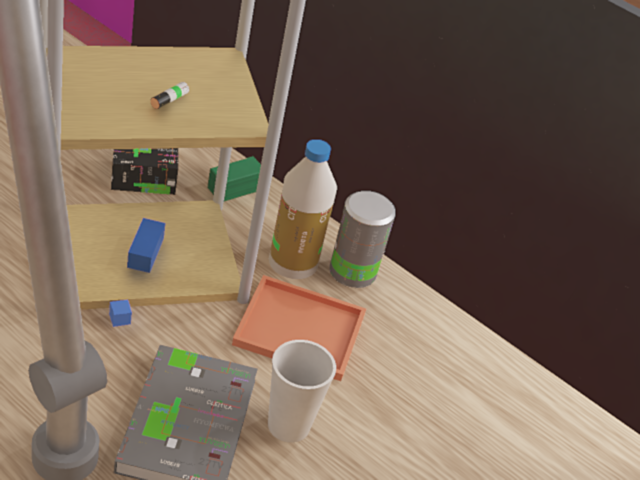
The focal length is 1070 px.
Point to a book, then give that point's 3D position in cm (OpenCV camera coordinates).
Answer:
(186, 418), at (-15.0, 20.0, 120.1)

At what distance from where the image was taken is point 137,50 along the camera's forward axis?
4.244 ft

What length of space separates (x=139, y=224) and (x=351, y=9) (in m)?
0.540

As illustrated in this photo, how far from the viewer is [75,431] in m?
1.102

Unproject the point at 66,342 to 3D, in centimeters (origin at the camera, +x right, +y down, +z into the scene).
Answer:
(-24.3, 9.8, 102.6)

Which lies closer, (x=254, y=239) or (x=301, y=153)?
(x=254, y=239)

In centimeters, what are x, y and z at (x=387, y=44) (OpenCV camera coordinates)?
(10.8, -31.2, 170.7)

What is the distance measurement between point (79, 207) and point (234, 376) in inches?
13.91

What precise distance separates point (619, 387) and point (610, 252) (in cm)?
24.0

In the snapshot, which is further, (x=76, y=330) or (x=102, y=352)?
(x=102, y=352)

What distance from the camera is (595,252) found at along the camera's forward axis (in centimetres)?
161.2

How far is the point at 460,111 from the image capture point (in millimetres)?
1667

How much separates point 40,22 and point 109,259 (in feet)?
1.761

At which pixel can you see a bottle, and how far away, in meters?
(303, 214), 1.357 meters

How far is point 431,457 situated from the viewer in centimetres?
125.0

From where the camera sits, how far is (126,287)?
134.7 centimetres

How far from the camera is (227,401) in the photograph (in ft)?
4.034

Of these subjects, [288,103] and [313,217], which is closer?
[313,217]

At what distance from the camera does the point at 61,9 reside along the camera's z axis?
3.384ft
